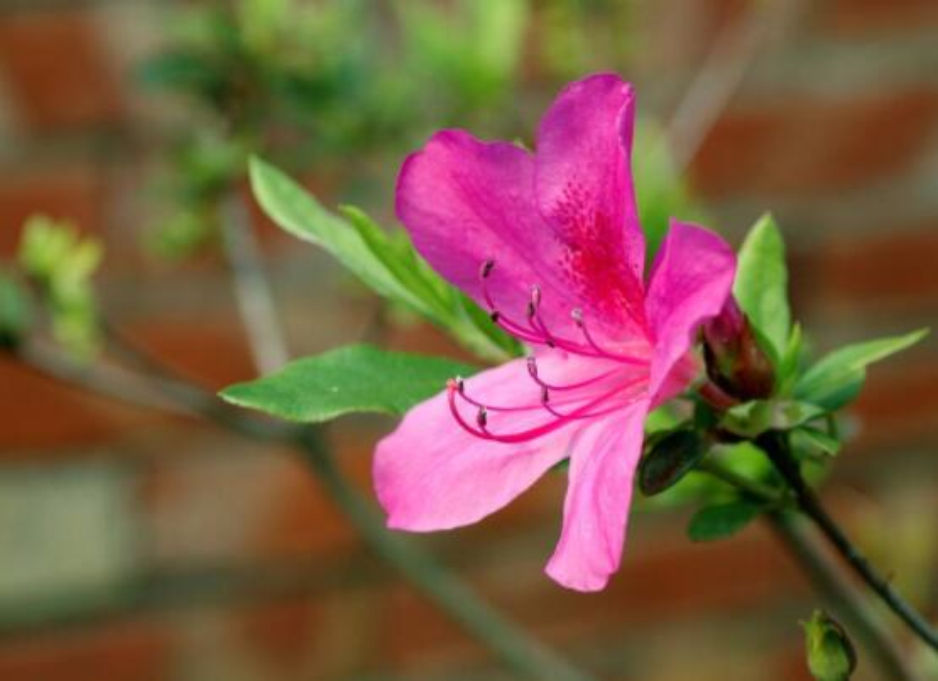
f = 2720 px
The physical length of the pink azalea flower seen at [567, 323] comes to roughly 0.063 metres.
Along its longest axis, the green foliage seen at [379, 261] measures 0.043 metres.
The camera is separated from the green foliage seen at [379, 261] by 0.363 metres.
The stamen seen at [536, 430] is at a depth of 0.349 metres.
